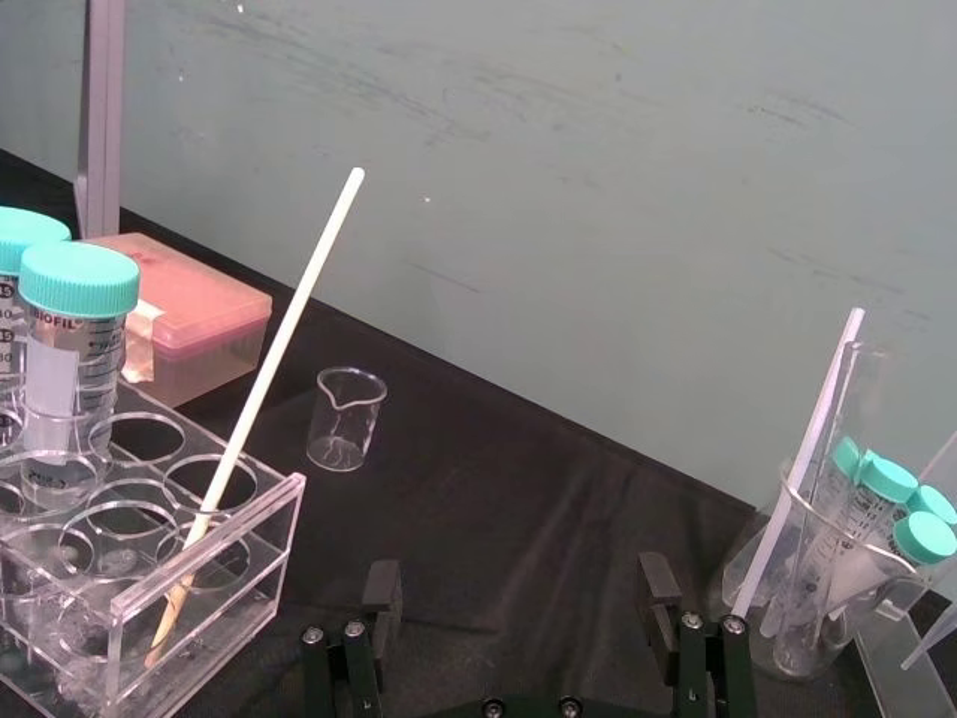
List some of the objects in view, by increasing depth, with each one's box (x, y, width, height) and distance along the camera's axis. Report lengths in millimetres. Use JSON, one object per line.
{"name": "clear acrylic tube rack", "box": [0, 383, 305, 335], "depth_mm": 158}
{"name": "clear test tube", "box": [19, 242, 120, 267], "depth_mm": 190}
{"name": "clear test tube", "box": [0, 206, 72, 202], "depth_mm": 208}
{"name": "clear test tube", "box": [828, 512, 129, 103], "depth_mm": 257}
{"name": "small clear beaker", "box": [709, 474, 208, 207], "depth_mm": 306}
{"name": "small clear beaker", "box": [307, 366, 80, 107], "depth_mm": 315}
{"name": "pink plastic box", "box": [90, 233, 182, 174], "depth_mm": 328}

